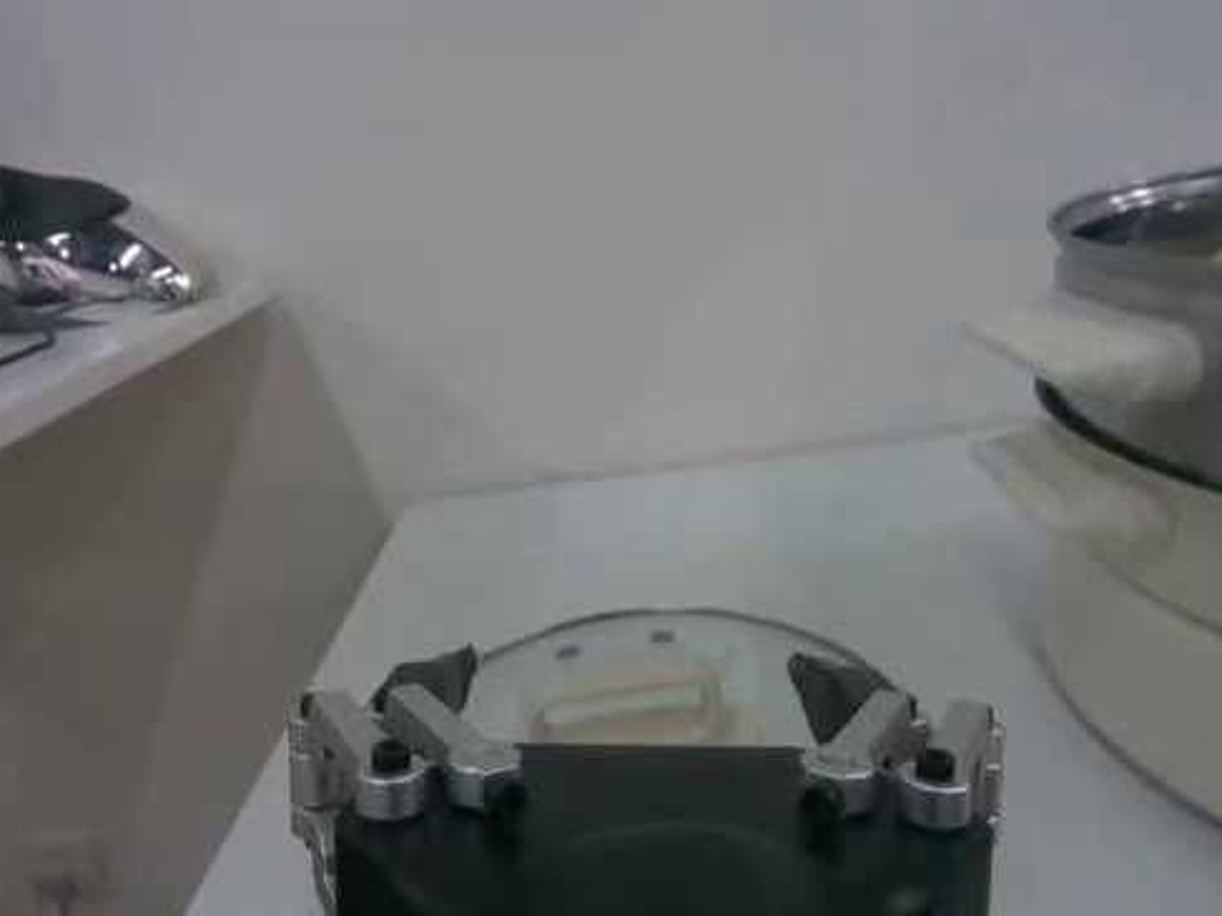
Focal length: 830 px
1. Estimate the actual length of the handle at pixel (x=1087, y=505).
3.1 inches
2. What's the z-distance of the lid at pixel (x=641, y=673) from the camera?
14.1 inches
